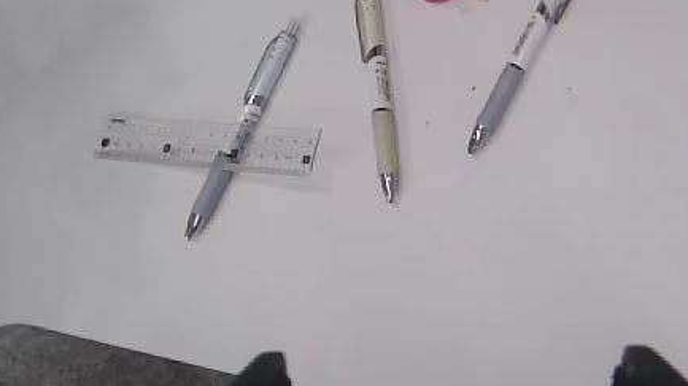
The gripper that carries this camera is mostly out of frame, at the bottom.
The along-axis distance from the fingertips to the ruler works out to 38 cm.
I need to move sideways to line up with the grey pen near (555,0), and the move is 7 cm right.
Measured left/right from the fingertips, the ruler sits 19 cm left.
